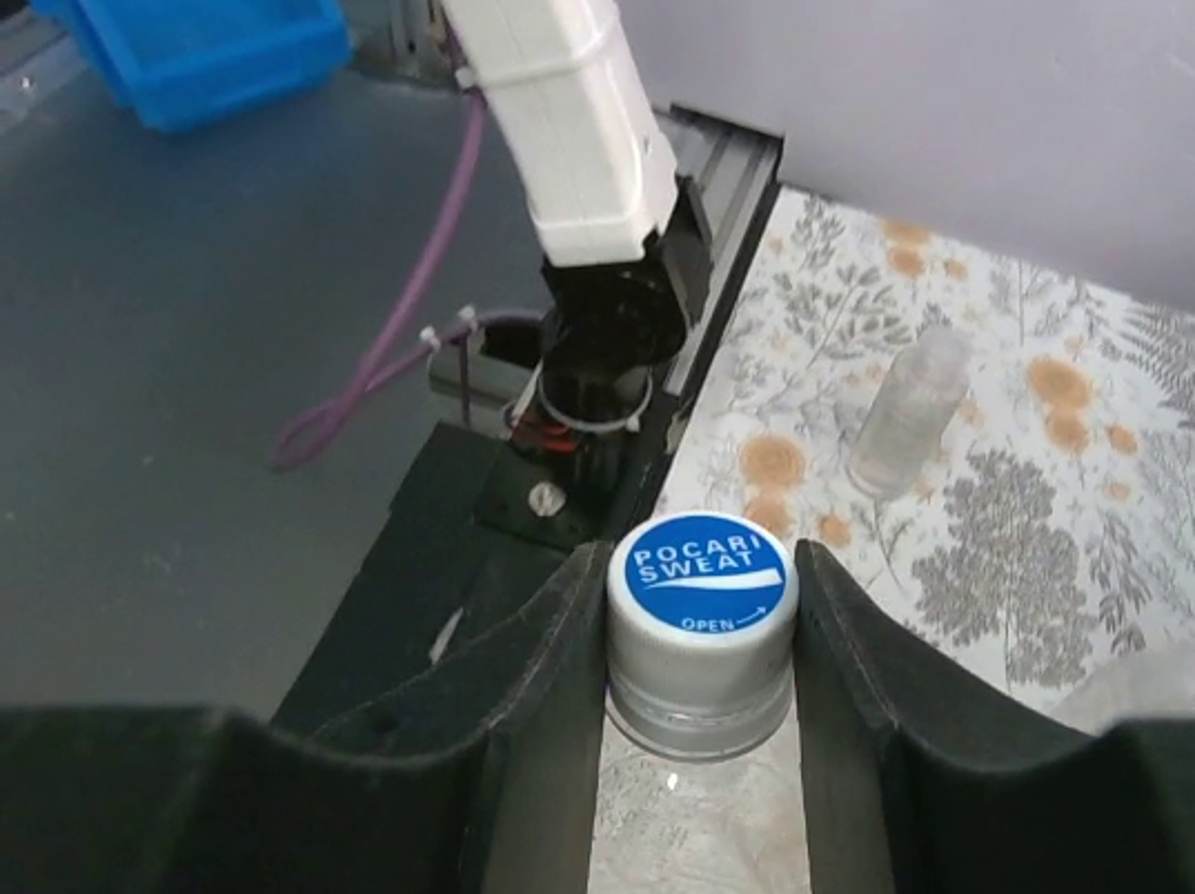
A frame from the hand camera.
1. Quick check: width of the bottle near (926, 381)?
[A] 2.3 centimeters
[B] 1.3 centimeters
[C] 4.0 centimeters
[C] 4.0 centimeters
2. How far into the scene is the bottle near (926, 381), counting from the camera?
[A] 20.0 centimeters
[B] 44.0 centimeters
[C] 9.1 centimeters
[B] 44.0 centimeters
